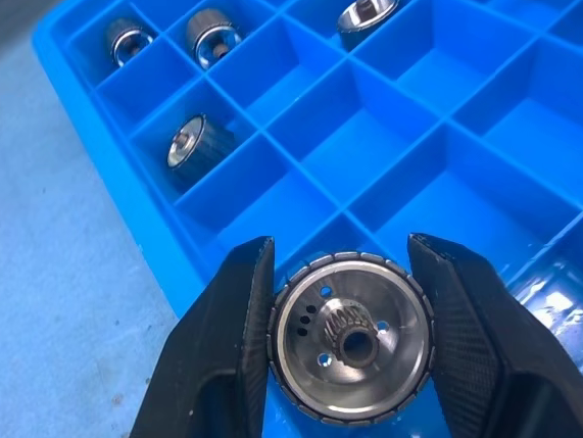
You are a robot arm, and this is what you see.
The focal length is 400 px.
| range the spot at pixel 339,105 to the spot at pixel 179,184 (meters) | 0.088 |
| the spot at pixel 404,27 range from camera (meters) | 0.182 |
| the spot at pixel 32,217 observed depth (meters) | 0.265 |
